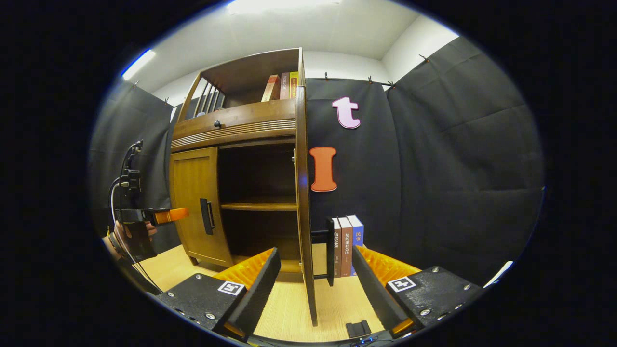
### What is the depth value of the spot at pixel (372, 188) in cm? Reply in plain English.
98.2 cm or so.

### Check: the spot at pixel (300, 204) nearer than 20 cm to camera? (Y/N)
Y.

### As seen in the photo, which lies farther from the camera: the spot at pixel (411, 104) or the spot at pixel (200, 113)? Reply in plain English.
It would be the spot at pixel (411, 104).

